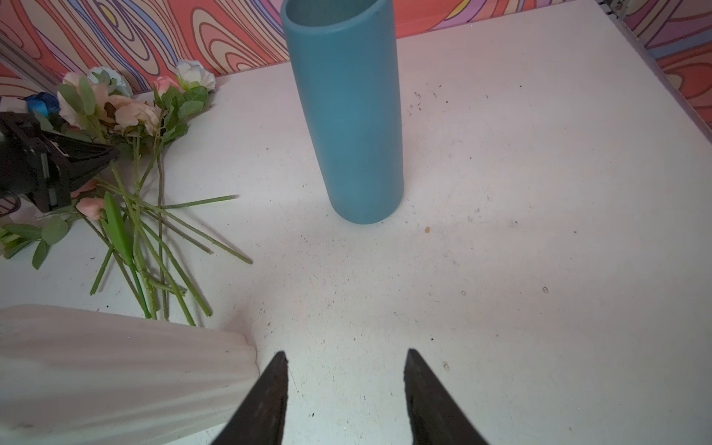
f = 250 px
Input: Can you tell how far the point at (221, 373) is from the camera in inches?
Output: 9 inches
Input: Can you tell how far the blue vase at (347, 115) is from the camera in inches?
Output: 7 inches
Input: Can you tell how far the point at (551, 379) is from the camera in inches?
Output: 9 inches
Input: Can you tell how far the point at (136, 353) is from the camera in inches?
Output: 6 inches
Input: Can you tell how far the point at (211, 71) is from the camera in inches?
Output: 23 inches
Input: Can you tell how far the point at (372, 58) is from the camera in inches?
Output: 6 inches
